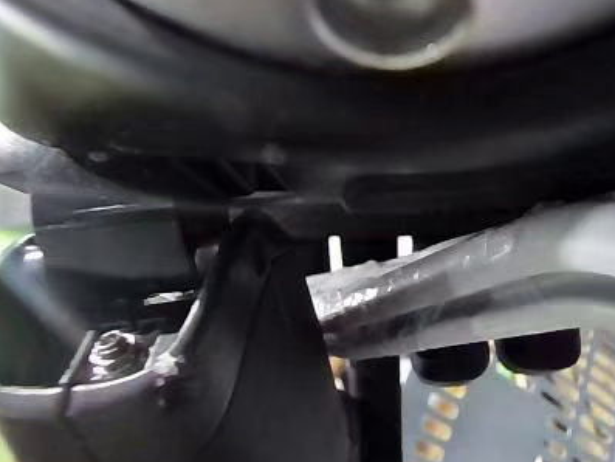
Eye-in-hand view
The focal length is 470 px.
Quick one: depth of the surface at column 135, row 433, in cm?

Around 5.1 centimeters.

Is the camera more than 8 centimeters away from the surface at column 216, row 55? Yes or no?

No.

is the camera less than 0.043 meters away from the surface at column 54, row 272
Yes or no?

No.

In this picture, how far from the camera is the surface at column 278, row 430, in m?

I'd estimate 0.063 meters.

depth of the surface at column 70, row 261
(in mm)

That's 71 millimeters.

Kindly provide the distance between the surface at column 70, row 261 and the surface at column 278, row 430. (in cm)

Estimated: 3.8 centimeters.

